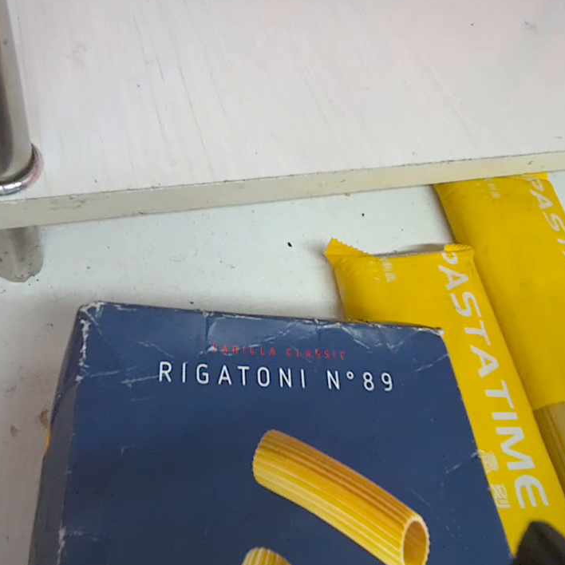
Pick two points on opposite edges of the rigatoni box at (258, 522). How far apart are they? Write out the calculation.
Real span ≈ 14.7 cm
Edges: (33, 522), (502, 522)
Span in the image = 502 − 33 = 469 px
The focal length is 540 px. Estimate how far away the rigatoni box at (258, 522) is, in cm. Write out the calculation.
Distance from the camera = focal length × real span ÷ span in the image = 540 × 14.7 ÷ 469 = 16.9 cm
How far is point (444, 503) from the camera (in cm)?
17.8
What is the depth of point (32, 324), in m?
0.25
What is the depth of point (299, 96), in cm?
27.8
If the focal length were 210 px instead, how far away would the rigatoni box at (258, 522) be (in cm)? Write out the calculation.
Distance from the camera = focal length × real span ÷ span in the image = 210 × 14.7 ÷ 469 = 6.6 cm
